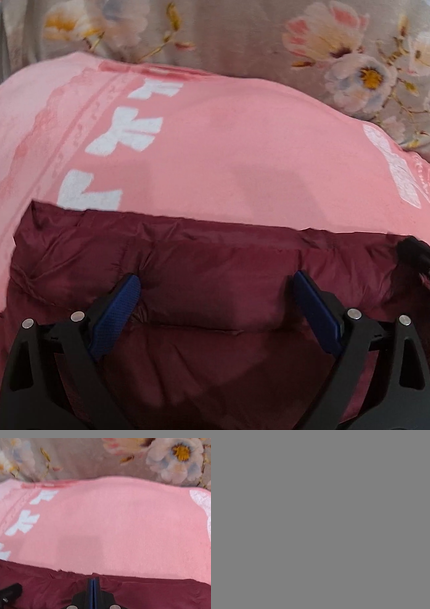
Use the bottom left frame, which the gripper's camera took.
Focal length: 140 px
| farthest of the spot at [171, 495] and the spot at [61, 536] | the spot at [171, 495] |
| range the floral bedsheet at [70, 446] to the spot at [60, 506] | 21.8 centimetres |
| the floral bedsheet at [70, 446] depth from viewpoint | 40.2 centimetres |
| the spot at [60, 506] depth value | 41.1 centimetres |
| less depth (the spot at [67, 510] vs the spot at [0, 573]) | the spot at [0, 573] |
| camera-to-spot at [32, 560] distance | 26.0 centimetres |
